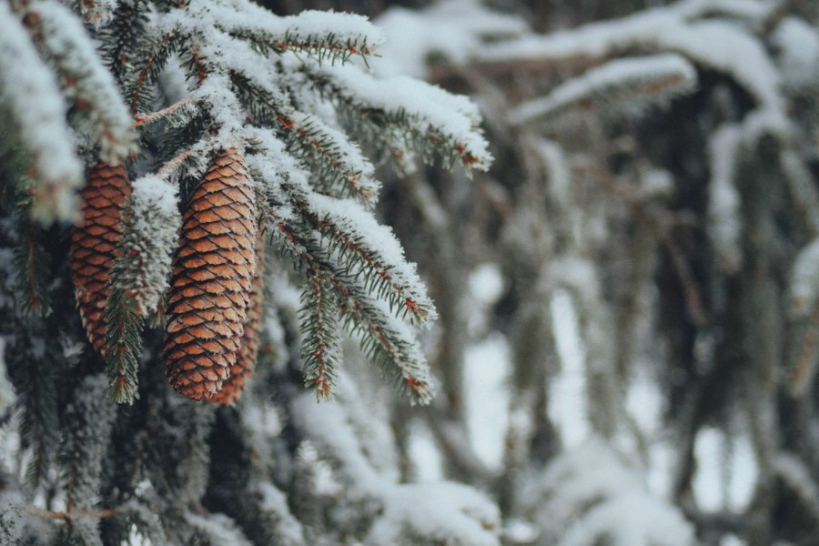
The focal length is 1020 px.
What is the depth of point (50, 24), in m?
0.426
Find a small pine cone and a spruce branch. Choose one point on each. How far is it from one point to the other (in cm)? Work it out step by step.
Small pine cone: at (211, 279), depth ~ 48.1 cm
Spruce branch: at (361, 310), depth ~ 52.6 cm
Gap across the image ~ 7.1 cm
Depth gap = 52.6 - 48.1 = 4.5 cm
Straight-line distance = sqrt(gap across the image**2 + depth gap**2) = sqrt(7.1**2 + 4.5**2) = 8.4 cm
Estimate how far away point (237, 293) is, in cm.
48.4
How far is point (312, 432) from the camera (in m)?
0.687
